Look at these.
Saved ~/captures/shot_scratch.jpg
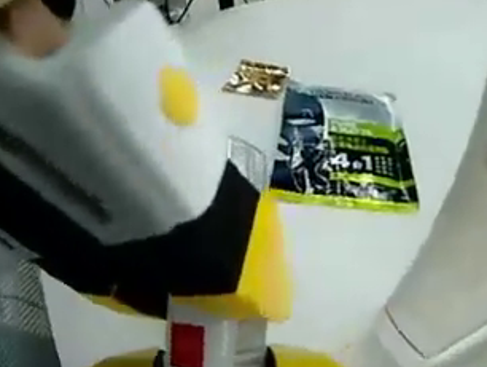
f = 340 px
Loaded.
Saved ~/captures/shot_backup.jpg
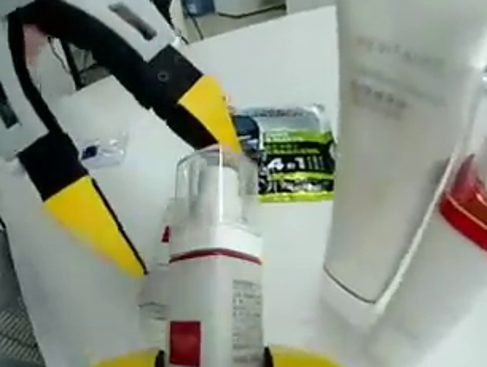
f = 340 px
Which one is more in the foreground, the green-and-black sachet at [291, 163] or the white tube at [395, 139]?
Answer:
white tube
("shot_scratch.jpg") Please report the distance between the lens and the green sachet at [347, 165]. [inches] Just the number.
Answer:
10.3
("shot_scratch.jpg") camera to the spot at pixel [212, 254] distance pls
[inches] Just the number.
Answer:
2.4
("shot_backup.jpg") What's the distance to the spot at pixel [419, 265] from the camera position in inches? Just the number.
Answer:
4.6
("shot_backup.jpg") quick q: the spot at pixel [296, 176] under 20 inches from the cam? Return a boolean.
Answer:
true
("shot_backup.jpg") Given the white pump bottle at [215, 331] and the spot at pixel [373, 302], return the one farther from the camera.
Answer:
spot at pixel [373, 302]
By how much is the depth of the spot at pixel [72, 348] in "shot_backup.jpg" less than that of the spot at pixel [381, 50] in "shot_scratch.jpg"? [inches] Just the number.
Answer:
8.6
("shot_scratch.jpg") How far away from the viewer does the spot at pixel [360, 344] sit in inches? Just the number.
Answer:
6.7
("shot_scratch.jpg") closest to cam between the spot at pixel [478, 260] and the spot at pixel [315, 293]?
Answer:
spot at pixel [478, 260]
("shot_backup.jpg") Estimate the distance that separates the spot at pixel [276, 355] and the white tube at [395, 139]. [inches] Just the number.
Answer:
3.4
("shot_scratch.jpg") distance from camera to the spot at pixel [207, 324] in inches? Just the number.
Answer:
3.6
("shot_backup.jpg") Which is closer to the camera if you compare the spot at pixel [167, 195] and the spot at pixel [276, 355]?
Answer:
spot at pixel [276, 355]
